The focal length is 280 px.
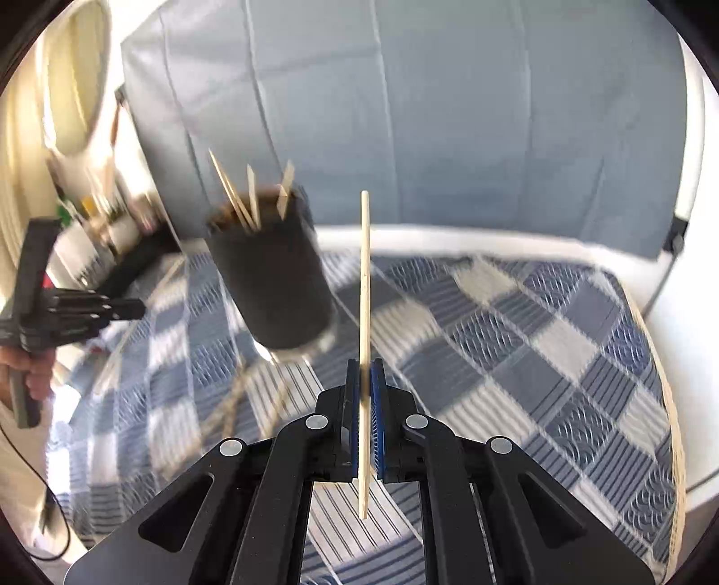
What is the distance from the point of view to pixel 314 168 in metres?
0.427

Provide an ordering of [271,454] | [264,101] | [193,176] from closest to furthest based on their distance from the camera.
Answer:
[271,454]
[264,101]
[193,176]

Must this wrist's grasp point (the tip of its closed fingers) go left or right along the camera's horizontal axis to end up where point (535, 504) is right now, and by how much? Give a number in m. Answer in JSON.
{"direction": "right", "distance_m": 0.044}

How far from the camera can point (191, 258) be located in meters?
0.531

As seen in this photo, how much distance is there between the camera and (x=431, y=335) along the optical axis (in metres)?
0.304

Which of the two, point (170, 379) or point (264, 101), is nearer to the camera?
point (170, 379)

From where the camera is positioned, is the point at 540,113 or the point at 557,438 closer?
the point at 557,438

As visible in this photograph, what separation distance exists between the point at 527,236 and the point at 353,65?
0.401m

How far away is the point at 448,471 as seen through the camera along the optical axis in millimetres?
55

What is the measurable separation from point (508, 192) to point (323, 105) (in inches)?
12.66

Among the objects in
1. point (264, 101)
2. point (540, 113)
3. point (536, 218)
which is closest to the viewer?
point (540, 113)

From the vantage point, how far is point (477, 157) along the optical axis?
0.352m

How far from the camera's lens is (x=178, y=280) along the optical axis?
0.473 metres

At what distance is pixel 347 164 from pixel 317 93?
132mm

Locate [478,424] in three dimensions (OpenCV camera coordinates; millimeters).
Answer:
(111, 115, 219)

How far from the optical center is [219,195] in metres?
0.504

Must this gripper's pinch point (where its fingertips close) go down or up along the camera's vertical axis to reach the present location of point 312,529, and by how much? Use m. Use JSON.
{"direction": "down", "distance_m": 0.151}

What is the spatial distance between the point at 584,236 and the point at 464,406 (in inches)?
16.13

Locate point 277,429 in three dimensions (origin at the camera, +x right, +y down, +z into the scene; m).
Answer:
(-0.080, 0.127, 0.240)

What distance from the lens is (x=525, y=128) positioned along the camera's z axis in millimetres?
295

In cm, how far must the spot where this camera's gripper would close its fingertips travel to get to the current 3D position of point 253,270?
14.5

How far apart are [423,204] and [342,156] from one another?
155 mm

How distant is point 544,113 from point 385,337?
0.404 m

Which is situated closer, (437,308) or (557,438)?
(557,438)

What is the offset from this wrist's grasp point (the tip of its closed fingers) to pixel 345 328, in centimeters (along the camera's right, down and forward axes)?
(-1.7, -0.1, 20.0)

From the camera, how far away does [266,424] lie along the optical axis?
246 millimetres

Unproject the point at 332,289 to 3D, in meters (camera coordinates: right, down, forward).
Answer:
(-0.036, -0.014, 0.387)
